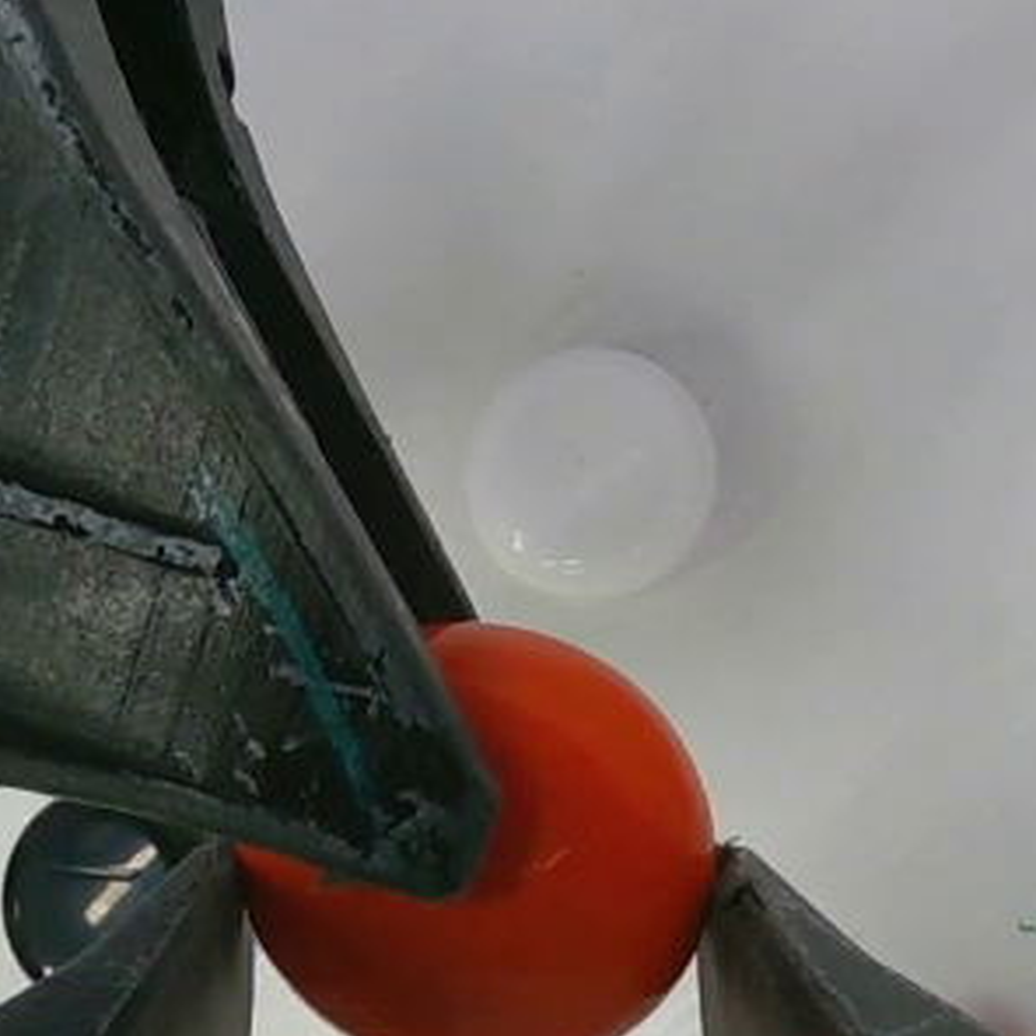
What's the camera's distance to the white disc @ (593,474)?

26.2 cm.

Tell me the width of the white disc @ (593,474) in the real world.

4.8 cm.

